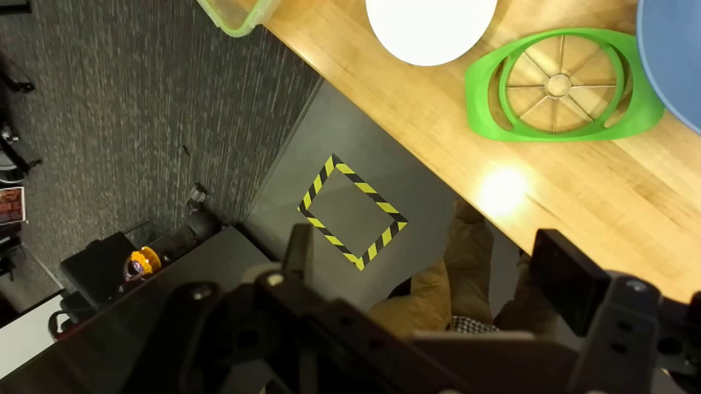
Quick one: the spot at column 273, row 289 or the green apple slicer at column 638, row 109, which is farther out from the camera? the green apple slicer at column 638, row 109
Quick one: the spot at column 419, row 150 or the spot at column 183, row 30, which is farther out from the camera? the spot at column 183, row 30
Quick one: the spot at column 608, row 95 or the spot at column 146, row 318, which is farther out from the camera? the spot at column 146, row 318
Quick one: the spot at column 176, row 28 or the spot at column 56, row 360, which is farther out from the camera? the spot at column 176, row 28
